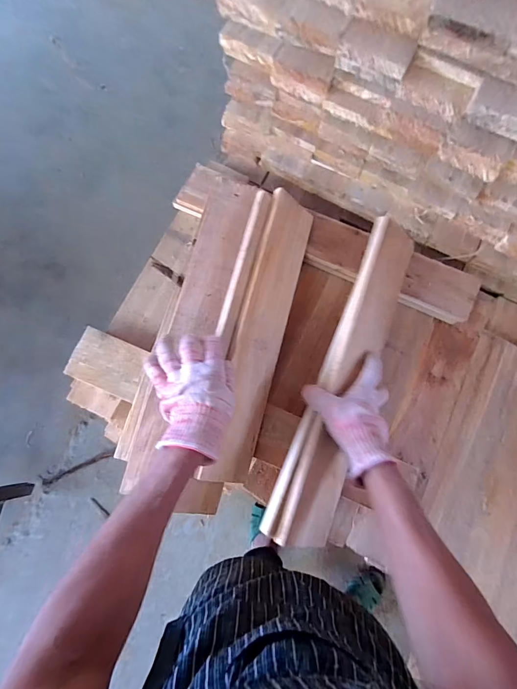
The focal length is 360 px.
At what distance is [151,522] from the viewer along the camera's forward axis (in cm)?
34.8

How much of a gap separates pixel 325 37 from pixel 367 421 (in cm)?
45.3

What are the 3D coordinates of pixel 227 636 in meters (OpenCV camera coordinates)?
(-0.040, 0.378, 0.467)

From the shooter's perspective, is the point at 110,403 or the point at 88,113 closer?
the point at 110,403

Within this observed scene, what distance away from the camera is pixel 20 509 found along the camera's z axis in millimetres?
1199

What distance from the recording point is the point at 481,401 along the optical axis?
58.8 cm

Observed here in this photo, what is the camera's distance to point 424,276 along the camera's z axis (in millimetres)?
601

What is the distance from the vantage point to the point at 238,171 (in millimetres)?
699

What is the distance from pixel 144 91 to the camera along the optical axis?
1.64 meters

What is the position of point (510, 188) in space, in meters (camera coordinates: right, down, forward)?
(0.341, -0.211, 0.488)

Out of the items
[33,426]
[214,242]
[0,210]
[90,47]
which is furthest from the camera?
[90,47]

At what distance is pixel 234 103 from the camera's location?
0.59 meters

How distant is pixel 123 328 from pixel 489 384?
0.61 meters

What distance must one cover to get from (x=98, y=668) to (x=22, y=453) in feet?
4.00

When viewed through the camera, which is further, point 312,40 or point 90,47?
point 90,47

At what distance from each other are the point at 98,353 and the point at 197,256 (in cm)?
21.8

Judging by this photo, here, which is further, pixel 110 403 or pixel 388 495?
pixel 110 403

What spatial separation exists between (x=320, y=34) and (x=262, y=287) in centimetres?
30.7

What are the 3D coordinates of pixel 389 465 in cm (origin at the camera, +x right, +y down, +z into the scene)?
(15.2, 14.0, 41.8)

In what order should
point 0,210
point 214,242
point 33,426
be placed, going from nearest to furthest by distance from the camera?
1. point 214,242
2. point 33,426
3. point 0,210

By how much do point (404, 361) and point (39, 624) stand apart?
558 mm

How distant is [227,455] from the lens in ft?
1.63

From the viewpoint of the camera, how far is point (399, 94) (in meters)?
0.42
